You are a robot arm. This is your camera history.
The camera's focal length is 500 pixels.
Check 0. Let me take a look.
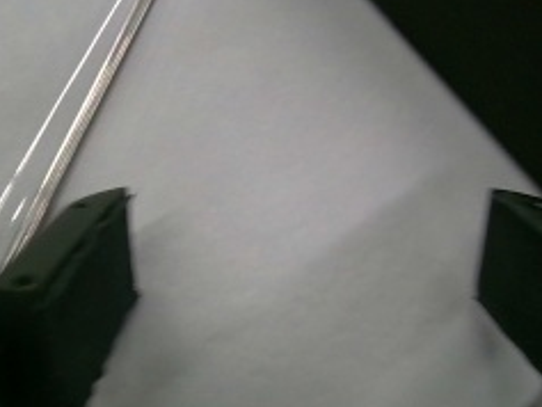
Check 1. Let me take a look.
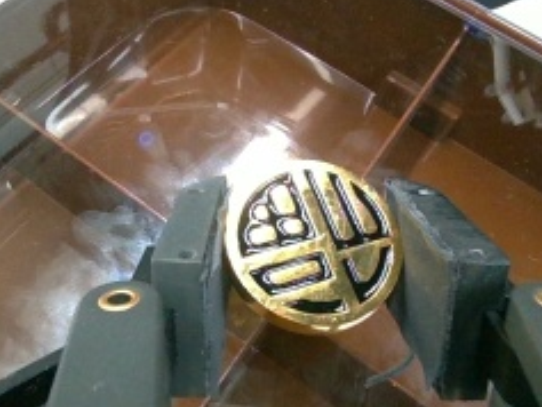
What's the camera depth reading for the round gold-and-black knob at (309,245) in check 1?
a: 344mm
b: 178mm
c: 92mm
c
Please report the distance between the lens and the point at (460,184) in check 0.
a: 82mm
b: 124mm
b
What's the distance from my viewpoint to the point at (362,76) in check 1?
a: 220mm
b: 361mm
a
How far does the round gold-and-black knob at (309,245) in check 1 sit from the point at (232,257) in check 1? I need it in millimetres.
14mm.
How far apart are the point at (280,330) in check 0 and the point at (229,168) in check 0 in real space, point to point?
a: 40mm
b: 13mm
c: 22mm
a
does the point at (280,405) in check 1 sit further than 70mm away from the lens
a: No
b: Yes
b
